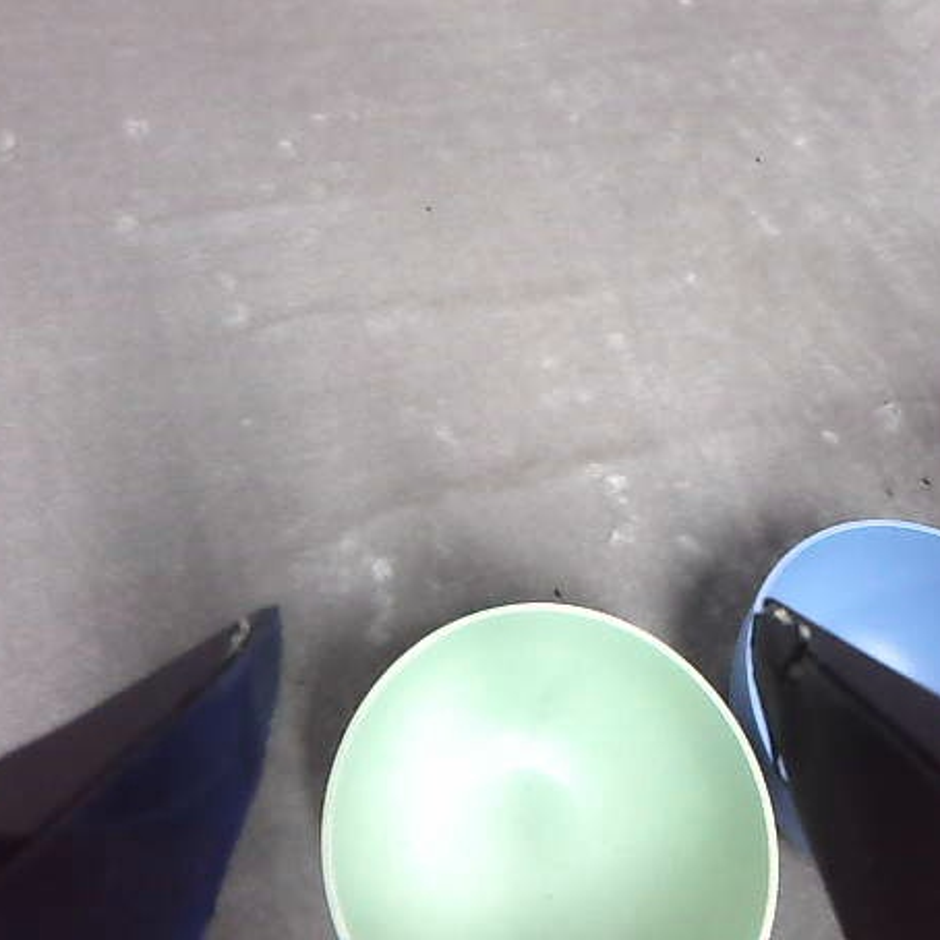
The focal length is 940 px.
Along its own axes, the gripper should go toward the green bowl at (x=551, y=783) by 0.5 inches to the right and 7.7 inches down.
Looking down the gripper's axis, the fingertips are behind the green bowl at (x=551, y=783) by 7.8 inches.
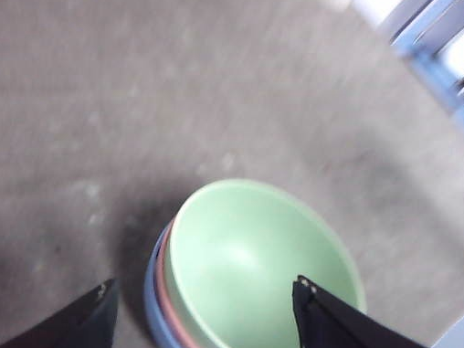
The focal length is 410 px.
Looking down the gripper's axis, the fingertips are behind the green bowl at (x=260, y=271) by 8.5 inches.
